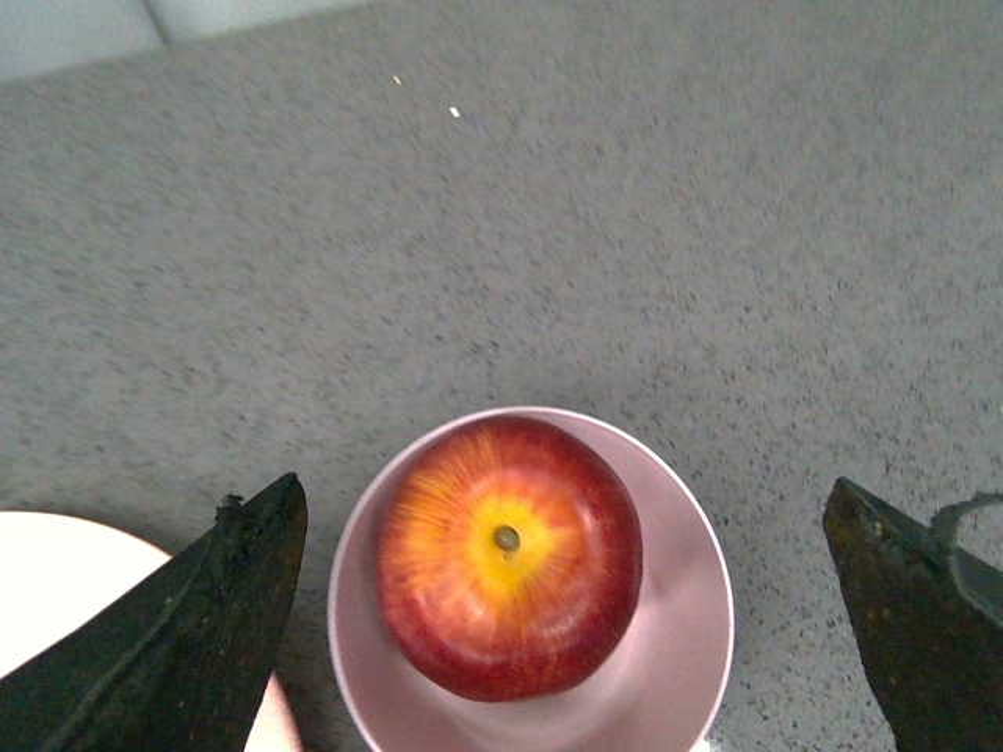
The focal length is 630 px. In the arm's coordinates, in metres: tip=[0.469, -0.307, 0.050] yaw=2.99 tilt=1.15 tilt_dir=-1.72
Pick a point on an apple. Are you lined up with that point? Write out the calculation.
Apple: at (511, 555)
Spot straight below the gripper: (538, 615)
Offset right in the image ≈ -0.007 m
Offset up in the image ≈ 0.014 m
Image right, in the arm's axes = (cos(yaw), sin(yaw)) = (cos(2.99), sin(2.99)) = (-0.989, 0.151)
Image up, in the arm's axes = (-sin(yaw), cos(yaw)) = (-0.151, -0.989)
Move = offset right * image right + offset up * image up = -0.007 * (-0.989, 0.151) + 0.014 * (-0.151, -0.989) = (0.005, -0.015) m
New position = tip + move = (0.469, -0.307) + (0.005, -0.015) = (0.474, -0.322) m
Distance to move = sqrt(0.005^2 + (-0.015)^2) = 0.016 m
Lined up (within 0.02 m)? 0.016 < 0.02, so yes
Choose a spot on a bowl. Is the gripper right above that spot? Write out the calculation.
Bowl: at (690, 621)
Spot straight below the gripper: (538, 615)
Offset right in the image ≈ 0.049 m
Offset up in the image ≈ 0.010 m
Image right, in the arm's axes = (cos(yaw), sin(yaw)) = (cos(2.99), sin(2.99)) = (-0.989, 0.151)
Image up, in the arm's axes = (-sin(yaw), cos(yaw)) = (-0.151, -0.989)
Move = offset right * image right + offset up * image up = 0.049 * (-0.989, 0.151) + 0.010 * (-0.151, -0.989) = (-0.050, -0.002) m
New position = tip + move = (0.469, -0.307) + (-0.050, -0.002) = (0.419, -0.309) m
Distance to move = sqrt((-0.050)^2 + (-0.002)^2) = 0.050 m
Lined up (within 0.02 m)? 0.050 >= 0.02, so no
